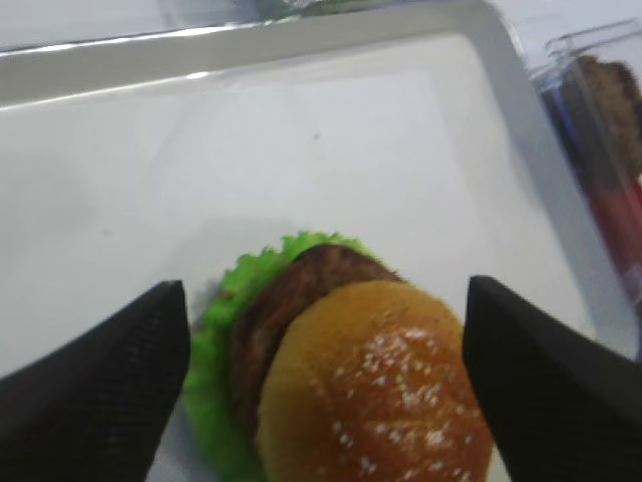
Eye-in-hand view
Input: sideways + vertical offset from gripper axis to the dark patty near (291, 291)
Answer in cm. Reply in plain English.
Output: The sideways and vertical offset from the gripper's axis to the dark patty near (291, 291) is 1.2 centimetres left and 2.0 centimetres down.
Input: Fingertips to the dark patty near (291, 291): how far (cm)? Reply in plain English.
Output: From the end effector fingertips to the dark patty near (291, 291) it is 5.9 centimetres.
